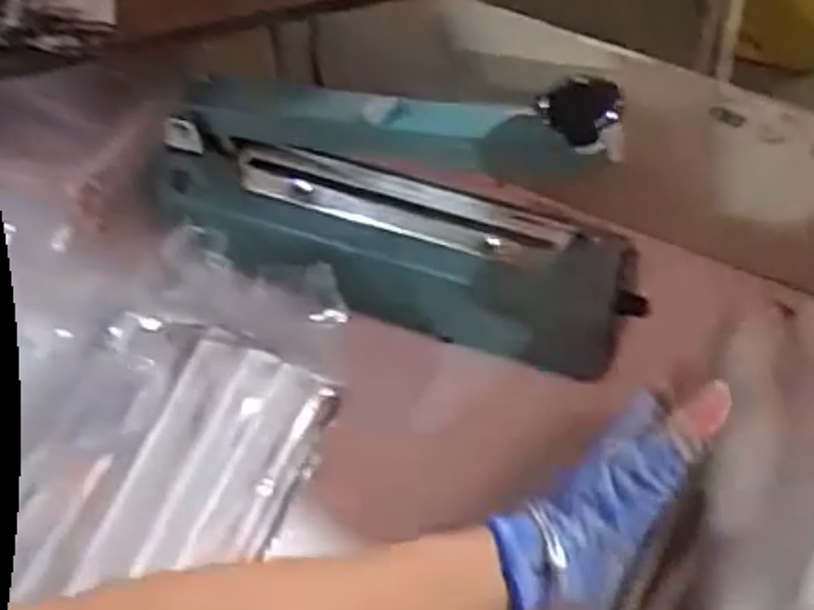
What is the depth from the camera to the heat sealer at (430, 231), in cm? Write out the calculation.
Edges: (166, 135), (635, 267)
Real size parallel to the image plane: about 29.2 cm
Size in pixels = sqrt((635 - 166)^2 + (267 - 135)^2) = 487 px
Focal length: about 1050 px
Distance = focal length * real size / size in pixels = 1050 * 29.2 / 487 = 63.0 cm
